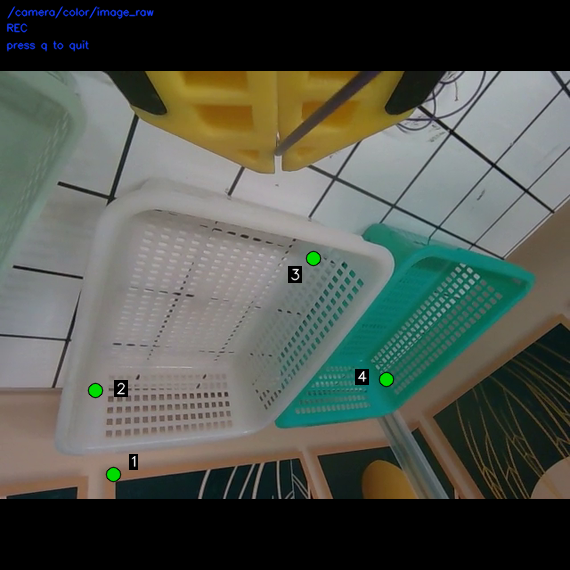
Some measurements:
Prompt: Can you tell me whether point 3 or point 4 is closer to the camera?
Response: point 3

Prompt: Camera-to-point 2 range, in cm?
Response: 42.4 cm

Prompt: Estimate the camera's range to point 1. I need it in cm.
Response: 45.9 cm

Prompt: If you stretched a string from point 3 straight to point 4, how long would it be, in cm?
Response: 34.4 cm

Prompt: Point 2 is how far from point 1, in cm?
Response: 12.6 cm

